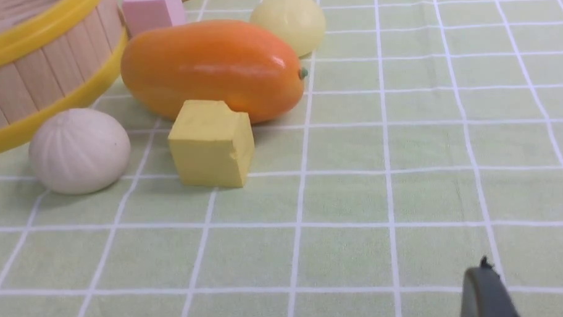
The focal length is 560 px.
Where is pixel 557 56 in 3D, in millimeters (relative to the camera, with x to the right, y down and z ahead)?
(189, -70, 375)

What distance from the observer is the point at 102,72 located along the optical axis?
393mm

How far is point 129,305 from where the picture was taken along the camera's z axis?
26.6cm

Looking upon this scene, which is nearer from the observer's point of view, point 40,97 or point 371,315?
point 371,315

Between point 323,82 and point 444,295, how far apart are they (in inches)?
7.10

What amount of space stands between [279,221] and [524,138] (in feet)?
0.496

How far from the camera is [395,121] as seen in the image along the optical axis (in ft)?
1.123

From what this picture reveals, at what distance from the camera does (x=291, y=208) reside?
0.980ft

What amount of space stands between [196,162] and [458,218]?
5.57 inches

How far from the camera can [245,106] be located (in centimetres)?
32.3

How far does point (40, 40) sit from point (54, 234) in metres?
0.118

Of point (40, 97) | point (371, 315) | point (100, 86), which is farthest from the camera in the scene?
point (100, 86)

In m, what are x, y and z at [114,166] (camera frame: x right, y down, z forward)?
(-0.092, 0.005, 0.317)

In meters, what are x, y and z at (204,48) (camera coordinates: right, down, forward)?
(-0.044, -0.063, 0.327)

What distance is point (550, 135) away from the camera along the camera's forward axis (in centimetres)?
31.9

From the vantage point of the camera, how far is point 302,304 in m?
0.254

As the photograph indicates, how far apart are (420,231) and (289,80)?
114mm

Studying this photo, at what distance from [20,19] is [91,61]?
95mm

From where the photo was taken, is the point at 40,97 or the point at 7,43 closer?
the point at 7,43

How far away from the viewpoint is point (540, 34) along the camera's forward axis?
0.397m

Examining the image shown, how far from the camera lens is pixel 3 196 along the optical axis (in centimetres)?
33.0

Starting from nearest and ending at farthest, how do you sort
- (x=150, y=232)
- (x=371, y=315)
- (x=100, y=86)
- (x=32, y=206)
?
1. (x=371, y=315)
2. (x=150, y=232)
3. (x=32, y=206)
4. (x=100, y=86)

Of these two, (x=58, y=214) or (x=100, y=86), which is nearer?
(x=58, y=214)
